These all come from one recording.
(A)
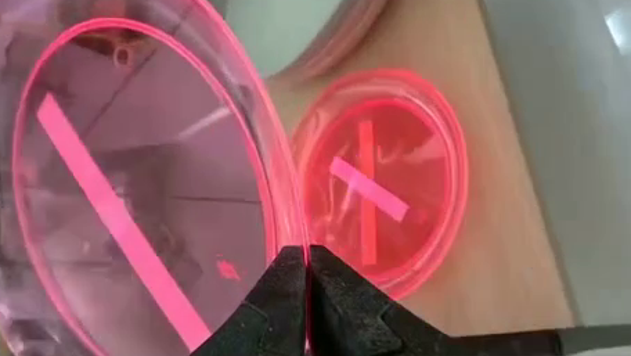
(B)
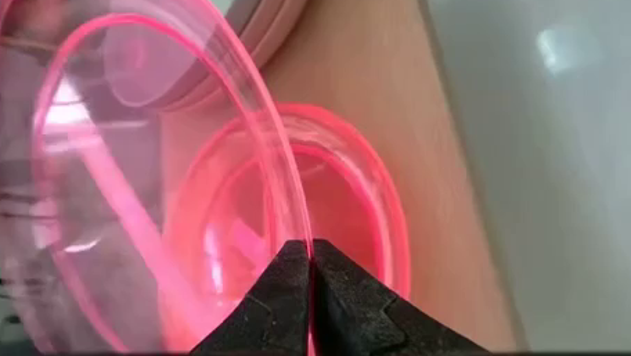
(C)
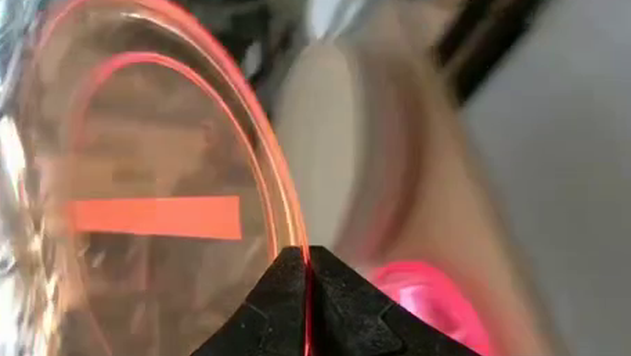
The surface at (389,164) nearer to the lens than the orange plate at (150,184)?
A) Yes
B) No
B)
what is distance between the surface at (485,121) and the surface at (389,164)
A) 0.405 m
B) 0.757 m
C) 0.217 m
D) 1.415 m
C)
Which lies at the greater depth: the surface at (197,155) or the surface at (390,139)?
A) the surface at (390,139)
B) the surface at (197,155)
A)
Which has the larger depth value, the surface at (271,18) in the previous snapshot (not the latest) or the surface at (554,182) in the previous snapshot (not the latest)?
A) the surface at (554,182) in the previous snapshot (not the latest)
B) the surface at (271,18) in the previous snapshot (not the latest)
A)
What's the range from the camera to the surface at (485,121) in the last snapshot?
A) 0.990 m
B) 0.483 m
B)
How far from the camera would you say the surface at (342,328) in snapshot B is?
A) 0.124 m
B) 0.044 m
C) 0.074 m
C)
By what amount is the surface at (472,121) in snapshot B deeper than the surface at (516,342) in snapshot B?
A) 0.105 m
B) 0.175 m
B)
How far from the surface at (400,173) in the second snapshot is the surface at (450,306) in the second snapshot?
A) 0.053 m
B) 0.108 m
A)
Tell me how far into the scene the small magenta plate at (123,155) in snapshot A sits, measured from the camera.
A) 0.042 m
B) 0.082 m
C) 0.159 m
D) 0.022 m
C)
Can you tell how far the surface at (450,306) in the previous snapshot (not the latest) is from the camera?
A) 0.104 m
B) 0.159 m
B)
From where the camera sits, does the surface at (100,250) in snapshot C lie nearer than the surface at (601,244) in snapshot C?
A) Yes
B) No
A)
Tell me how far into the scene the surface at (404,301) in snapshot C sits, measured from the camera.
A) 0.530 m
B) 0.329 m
B)
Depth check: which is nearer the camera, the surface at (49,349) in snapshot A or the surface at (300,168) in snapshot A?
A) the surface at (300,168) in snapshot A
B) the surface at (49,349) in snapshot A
B)
